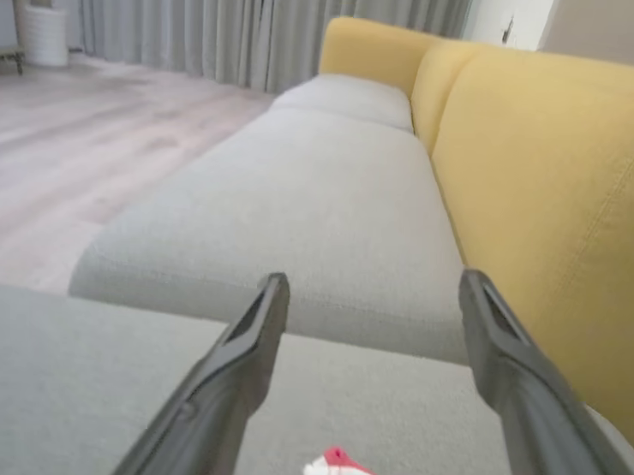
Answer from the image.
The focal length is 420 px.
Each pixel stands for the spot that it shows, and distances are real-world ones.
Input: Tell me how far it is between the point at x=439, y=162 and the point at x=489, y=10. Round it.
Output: 165 centimeters
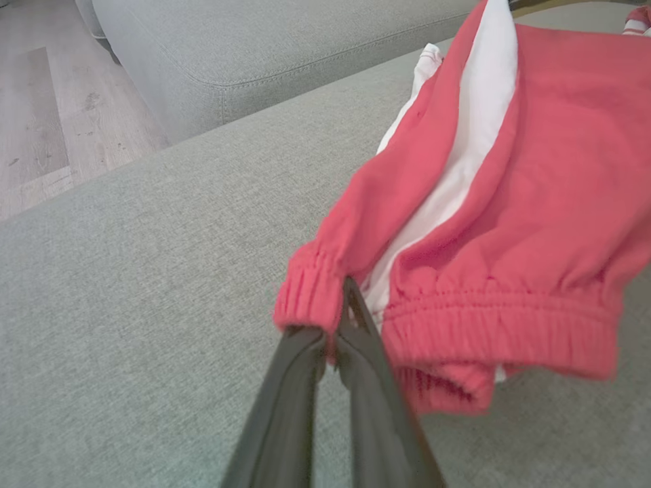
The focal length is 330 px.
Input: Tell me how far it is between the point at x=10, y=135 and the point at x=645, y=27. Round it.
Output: 151 centimeters
